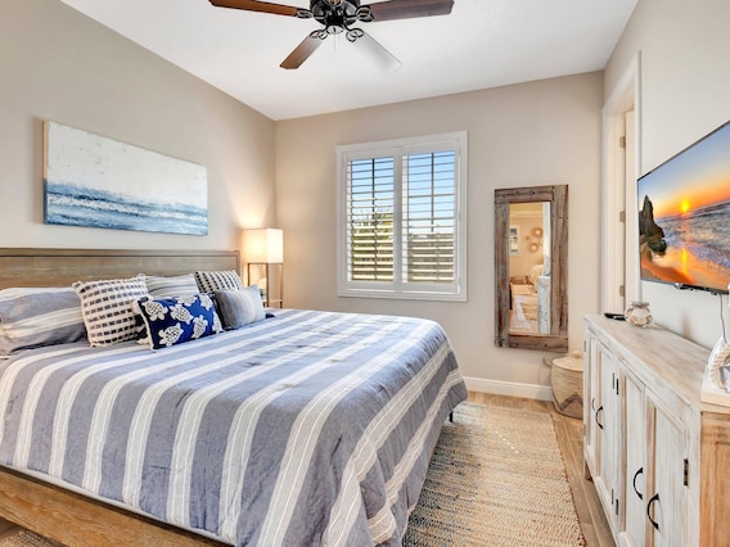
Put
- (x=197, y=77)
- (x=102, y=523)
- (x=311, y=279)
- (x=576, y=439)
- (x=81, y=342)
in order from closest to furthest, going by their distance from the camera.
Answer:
(x=102, y=523) → (x=81, y=342) → (x=576, y=439) → (x=197, y=77) → (x=311, y=279)

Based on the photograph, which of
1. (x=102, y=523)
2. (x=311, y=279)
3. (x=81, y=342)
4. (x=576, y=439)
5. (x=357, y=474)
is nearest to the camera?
(x=357, y=474)

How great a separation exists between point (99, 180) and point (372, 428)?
2.43 meters

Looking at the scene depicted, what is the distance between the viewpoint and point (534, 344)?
11.1 ft

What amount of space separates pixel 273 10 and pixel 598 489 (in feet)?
9.35

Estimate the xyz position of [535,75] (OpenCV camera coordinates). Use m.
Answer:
(1.47, -1.71, 3.25)

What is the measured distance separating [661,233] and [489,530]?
1603 mm

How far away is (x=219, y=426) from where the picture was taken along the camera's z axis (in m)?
1.29

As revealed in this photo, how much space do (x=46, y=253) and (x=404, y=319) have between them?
229cm

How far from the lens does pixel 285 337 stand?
91.9 inches

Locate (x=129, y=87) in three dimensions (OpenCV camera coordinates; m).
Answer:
(-1.69, -1.33, 2.78)

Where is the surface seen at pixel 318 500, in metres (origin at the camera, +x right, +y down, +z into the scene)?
(-0.14, 0.69, 1.16)

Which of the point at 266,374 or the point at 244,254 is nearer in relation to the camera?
the point at 266,374

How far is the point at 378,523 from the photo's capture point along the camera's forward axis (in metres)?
1.24

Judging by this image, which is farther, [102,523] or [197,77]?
[197,77]

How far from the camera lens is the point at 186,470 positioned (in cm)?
131

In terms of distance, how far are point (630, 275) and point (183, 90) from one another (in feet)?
12.7

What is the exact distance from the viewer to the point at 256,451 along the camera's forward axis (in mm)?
1224

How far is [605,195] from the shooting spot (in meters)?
3.06

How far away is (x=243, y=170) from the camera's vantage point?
3916 mm

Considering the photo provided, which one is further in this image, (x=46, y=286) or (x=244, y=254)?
(x=244, y=254)

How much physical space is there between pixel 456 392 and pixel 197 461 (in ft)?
5.87

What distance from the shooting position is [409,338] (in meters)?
2.30
